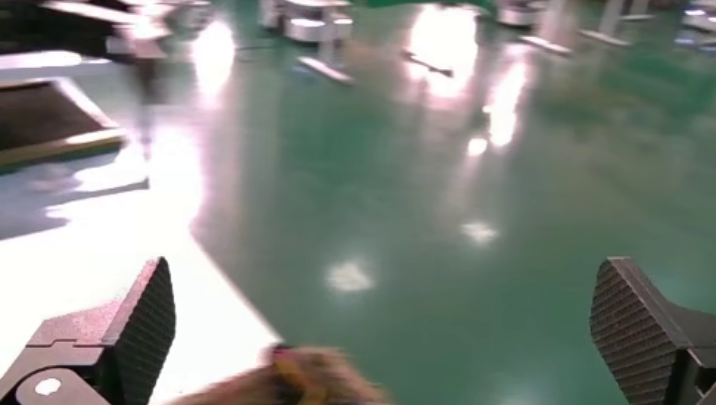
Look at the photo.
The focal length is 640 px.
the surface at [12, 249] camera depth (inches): 38.2
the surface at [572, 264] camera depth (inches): 84.5
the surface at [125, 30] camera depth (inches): 12.1
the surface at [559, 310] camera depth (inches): 75.8
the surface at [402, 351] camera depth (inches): 66.4
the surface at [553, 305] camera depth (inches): 76.5
